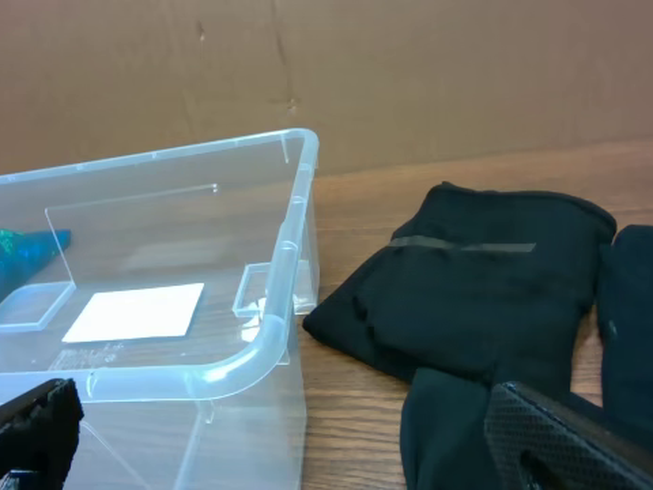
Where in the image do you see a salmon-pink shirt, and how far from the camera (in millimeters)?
Not in the image.
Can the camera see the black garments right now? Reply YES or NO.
YES.
